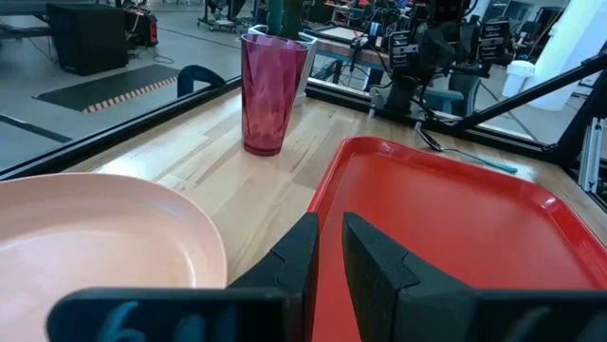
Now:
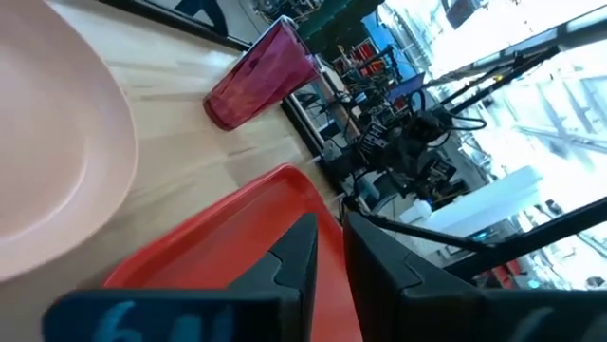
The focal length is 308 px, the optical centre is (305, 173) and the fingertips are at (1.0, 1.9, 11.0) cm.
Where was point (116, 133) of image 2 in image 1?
[194, 222]
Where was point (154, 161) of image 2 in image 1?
[236, 220]
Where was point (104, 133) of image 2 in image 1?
[188, 228]
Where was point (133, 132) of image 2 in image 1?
[201, 212]
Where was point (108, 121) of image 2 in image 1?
[184, 217]
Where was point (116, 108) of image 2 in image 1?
[182, 205]
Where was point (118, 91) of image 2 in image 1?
[174, 193]
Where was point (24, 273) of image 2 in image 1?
out of view
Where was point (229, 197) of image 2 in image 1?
[313, 201]
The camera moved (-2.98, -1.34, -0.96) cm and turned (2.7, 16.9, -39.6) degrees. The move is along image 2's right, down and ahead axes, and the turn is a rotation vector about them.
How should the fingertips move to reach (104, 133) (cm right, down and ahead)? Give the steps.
In image 1: (188, 228)
Lens distortion: small
Without the rotation = (188, 228) rotated by (-2.7, -16.9, 39.6) degrees = (58, 115)
Disparity in x = 58 - 104 = -46 px
Pixels from centre = 58 - 305 = -247 px
Depth = (focal length * move right - pixels from centre * move ahead) / disparity = (308 * (-2.98) - (-247) * (-0.96)) / (-46) = (-917.84 - 237.12) / (-46) = -1154.96 / (-46) = 25.1 cm
Right of the camera ~ -16.5 cm
Down from the camera ~ -3.3 cm
From the fingertips = (right, down, depth) - fingertips = (-16.5, -3.3, 25.1) - (1.0, 1.9, 11.0) = (-17.5, -5.2, 14.1) cm
Would the fingertips close on that exact spot? no
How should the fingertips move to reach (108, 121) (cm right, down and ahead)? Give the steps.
In image 1: (184, 217)
Lens distortion: small
Without the rotation = (184, 217) rotated by (-2.7, -16.9, 39.6) degrees = (63, 102)
Disparity in x = 63 - 108 = -45 px
Pixels from centre = 63 - 305 = -242 px
Depth = (focal length * move right - pixels from centre * move ahead) / disparity = (308 * (-2.98) - (-242) * (-0.96)) / (-45) = (-917.84 - 232.32) / (-45) = -1150.16 / (-45) = 25.6 cm
Right of the camera ~ -16.6 cm
Down from the camera ~ -4.4 cm
From the fingertips = (right, down, depth) - fingertips = (-16.6, -4.4, 25.6) - (1.0, 1.9, 11.0) = (-17.6, -6.3, 14.6) cm
Would the fingertips close on that exact spot? no
